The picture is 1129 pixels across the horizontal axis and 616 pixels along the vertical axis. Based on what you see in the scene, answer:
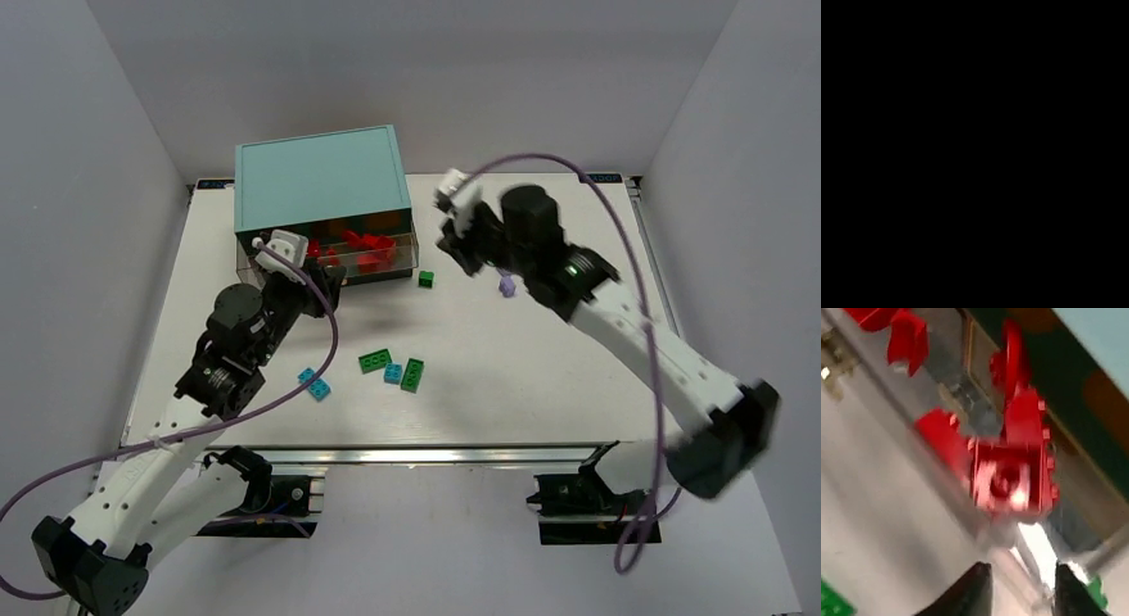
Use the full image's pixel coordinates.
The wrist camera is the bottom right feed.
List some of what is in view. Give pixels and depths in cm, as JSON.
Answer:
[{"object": "red brick", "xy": [1010, 473], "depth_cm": 22.9}]

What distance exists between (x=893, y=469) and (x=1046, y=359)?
0.192 meters

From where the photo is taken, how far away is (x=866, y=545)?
1.398 ft

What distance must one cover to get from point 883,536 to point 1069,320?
264 millimetres

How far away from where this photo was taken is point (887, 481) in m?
0.444

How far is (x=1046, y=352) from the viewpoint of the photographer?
0.311m

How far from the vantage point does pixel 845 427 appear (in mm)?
458

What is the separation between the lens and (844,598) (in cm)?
40.5

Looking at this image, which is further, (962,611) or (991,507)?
(991,507)

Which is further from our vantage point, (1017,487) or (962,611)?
(1017,487)

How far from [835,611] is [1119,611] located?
23.6cm

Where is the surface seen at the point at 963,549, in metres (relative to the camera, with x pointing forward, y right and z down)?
(0.429, -0.009, 0.075)

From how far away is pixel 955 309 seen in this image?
1.065 feet

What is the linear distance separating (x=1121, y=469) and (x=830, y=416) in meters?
0.274

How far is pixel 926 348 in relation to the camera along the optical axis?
0.961ft

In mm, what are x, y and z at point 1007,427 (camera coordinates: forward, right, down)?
(259, 17, -17)

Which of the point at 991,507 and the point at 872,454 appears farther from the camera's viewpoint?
the point at 872,454

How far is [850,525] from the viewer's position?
16.96 inches
